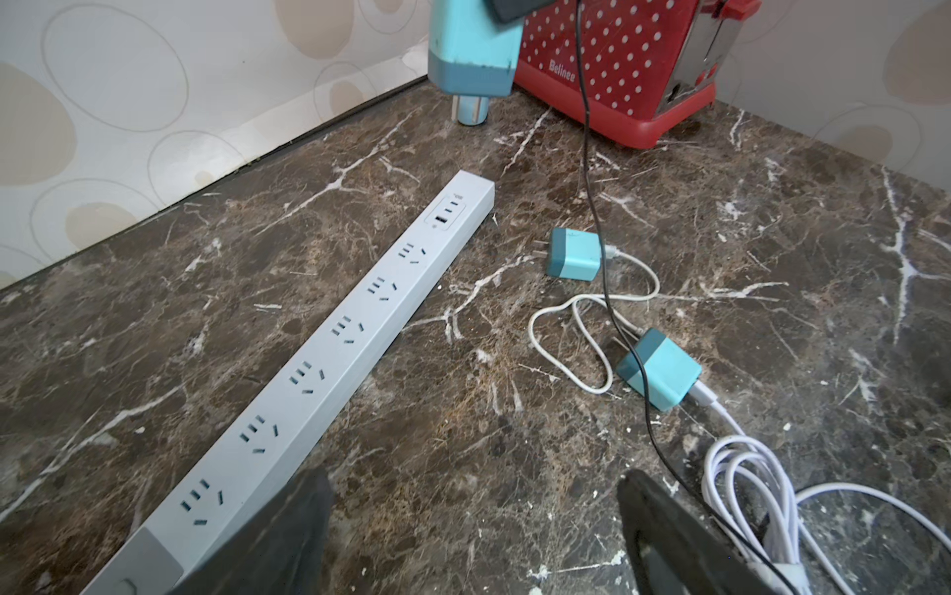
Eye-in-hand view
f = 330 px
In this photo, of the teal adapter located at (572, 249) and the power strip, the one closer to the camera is the power strip.
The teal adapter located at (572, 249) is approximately 5 cm in width.
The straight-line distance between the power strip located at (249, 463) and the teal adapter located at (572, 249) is 29 cm.
